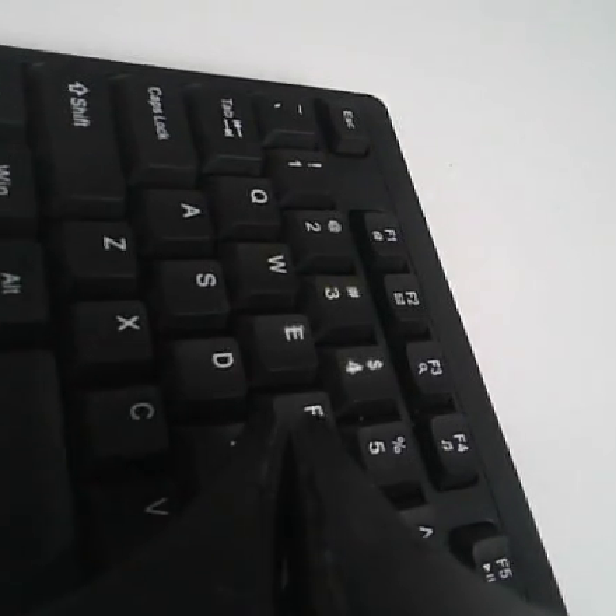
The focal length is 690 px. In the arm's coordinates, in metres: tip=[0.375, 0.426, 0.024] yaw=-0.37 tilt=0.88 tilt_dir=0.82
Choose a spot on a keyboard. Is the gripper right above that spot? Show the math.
Keyboard: at (111, 254)
Where the gripper would land: (245, 516)
Error right in the picture ≈ -0.032 m
Error up in the picture ≈ 0.052 m
Picture right, in the arm's axes = (cos(yaw), sin(yaw)) = (cos(-0.37), sin(-0.37)) = (0.932, -0.362)
Picture up, in the arm's axes = (-sin(yaw), cos(yaw)) = (0.362, 0.932)
Move = error right × picture right + error up × picture up = -0.032 × (0.932, -0.362) + 0.052 × (0.362, 0.932) = (-0.011, 0.060) m
Target = tip + move = (0.375, 0.426) + (-0.011, 0.060) = (0.364, 0.486) m
Length of the move = √((-0.011)² + 0.060²) = 0.061 m
Lined up (within 0.02 m)? 0.061 ≥ 0.02, so no
